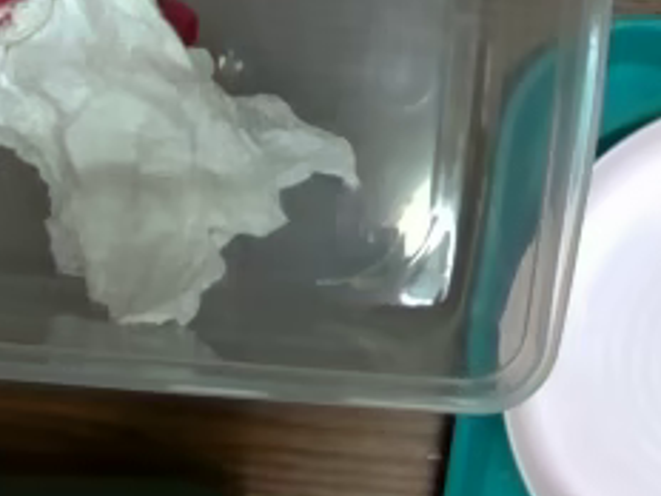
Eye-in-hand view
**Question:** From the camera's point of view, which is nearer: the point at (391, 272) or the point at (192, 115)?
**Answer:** The point at (192, 115)

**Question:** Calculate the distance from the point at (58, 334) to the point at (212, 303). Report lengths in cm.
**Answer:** About 5.6 centimeters

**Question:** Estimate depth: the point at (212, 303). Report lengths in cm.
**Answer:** About 32.7 centimeters

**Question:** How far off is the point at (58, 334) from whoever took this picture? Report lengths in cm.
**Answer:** About 29.2 centimeters

